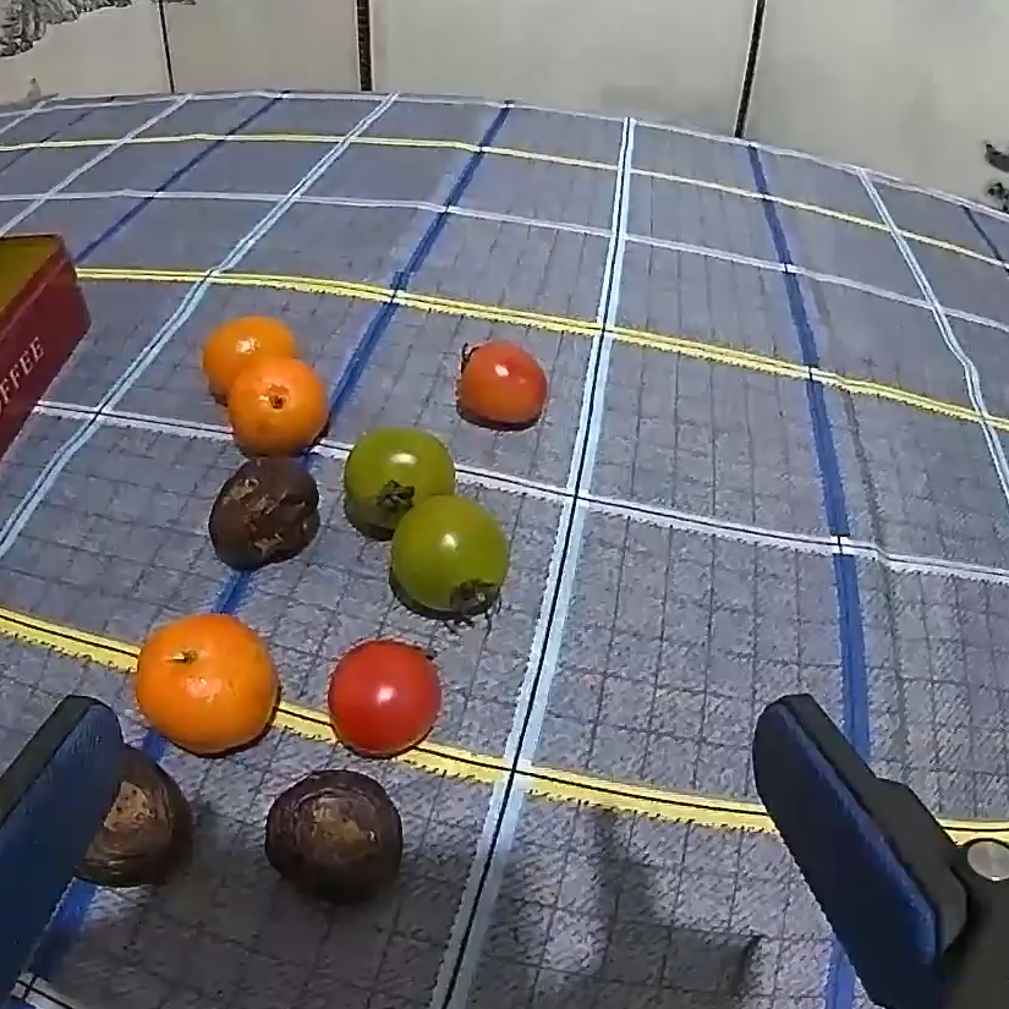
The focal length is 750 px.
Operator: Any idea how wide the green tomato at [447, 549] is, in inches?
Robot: 1.4 inches
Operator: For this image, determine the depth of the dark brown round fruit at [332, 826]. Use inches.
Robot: 6.7 inches
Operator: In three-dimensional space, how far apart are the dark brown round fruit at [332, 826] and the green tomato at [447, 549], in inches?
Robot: 3.4 inches
